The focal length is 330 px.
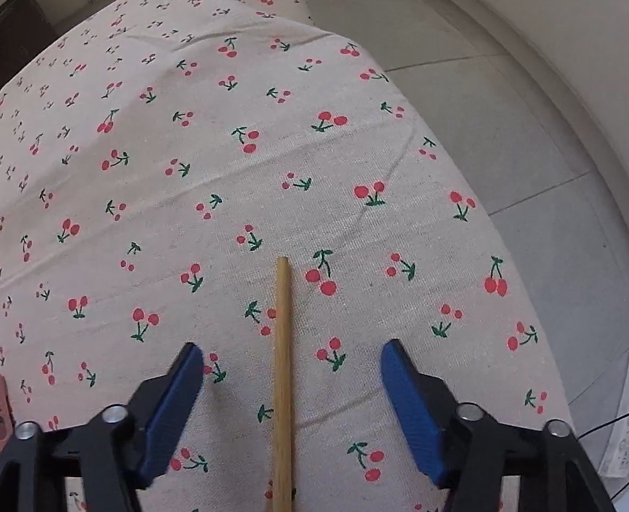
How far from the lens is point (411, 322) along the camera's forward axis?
0.405 feet

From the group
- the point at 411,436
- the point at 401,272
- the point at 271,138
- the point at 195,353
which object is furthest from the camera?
the point at 271,138

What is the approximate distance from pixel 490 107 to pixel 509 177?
0.141 metres

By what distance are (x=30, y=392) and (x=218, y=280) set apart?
13.5cm

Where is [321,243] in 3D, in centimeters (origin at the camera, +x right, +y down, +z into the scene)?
(0.3, -0.5, 13.4)

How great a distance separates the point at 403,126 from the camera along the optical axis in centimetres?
15.1

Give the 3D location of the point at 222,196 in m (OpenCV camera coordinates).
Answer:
(-0.042, -0.027, 0.144)

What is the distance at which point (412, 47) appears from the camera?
1.686 ft

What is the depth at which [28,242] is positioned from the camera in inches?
5.67

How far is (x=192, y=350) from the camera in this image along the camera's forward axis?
103 mm

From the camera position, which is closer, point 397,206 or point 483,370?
point 483,370

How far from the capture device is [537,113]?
1.519ft

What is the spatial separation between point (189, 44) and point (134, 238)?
13.3 centimetres

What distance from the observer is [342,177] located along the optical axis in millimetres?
143

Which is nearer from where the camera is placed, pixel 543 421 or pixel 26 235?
pixel 543 421

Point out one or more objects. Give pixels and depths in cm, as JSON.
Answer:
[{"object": "cloth", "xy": [192, 153], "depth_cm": 15.1}]

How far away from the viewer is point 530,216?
40.7 cm

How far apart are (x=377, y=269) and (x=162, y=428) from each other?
3.78 inches
